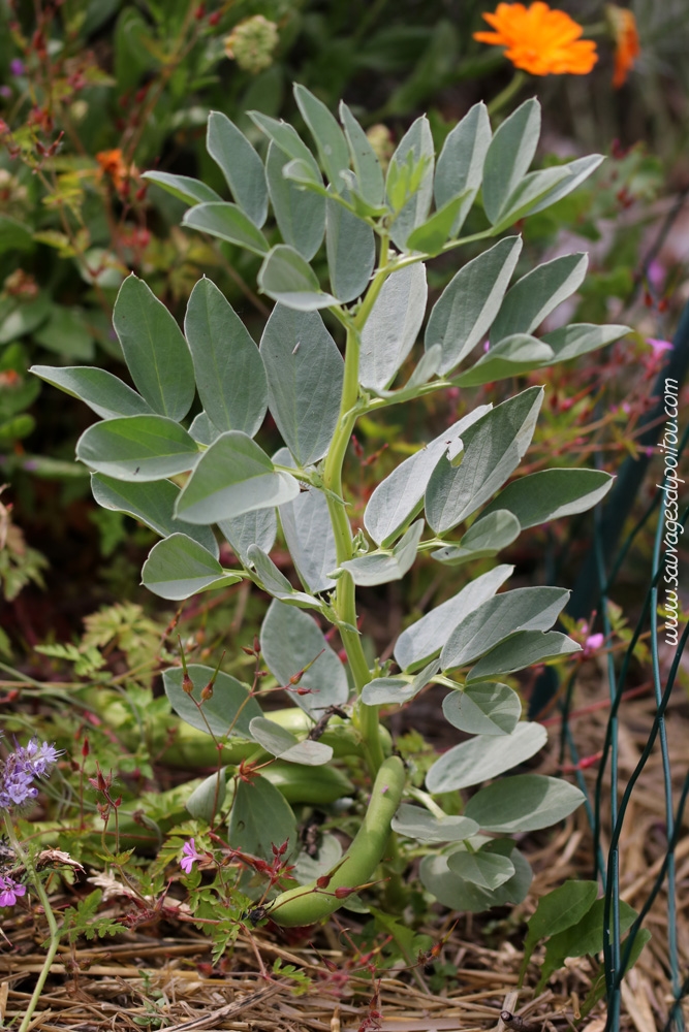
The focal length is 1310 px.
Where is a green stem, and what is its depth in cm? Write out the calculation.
Position in the image: (344, 526)
Opposite edges: (373, 774), (381, 242)
Size in the image = sqrt((381 - 373)**2 + (774 - 242)**2) = 532 px
Physical size ~ 24.5 cm
Depth = focal length * physical size / size in the image = 1310 * 24.5 / 532 = 60.3 cm
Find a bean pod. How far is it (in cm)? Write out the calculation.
Position in the image: (352, 860)
Opposite edges: (294, 926), (404, 771)
Size in the image = sqrt((404 - 294)**2 + (926 - 771)**2) = 190 px
Physical size ~ 8.9 cm
Depth = focal length * physical size / size in the image = 1310 * 8.9 / 190 = 61.4 cm
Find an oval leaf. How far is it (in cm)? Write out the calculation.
Position in the image: (302, 381)
Opposite edges: (289, 309), (314, 461)
Size in the image = sqrt((314 - 289)**2 + (461 - 309)**2) = 154 px
Physical size ~ 7.1 cm
Depth = focal length * physical size / size in the image = 1310 * 7.1 / 154 = 60.4 cm
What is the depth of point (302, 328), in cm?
59.6
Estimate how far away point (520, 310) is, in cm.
58.2
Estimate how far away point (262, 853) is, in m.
0.639
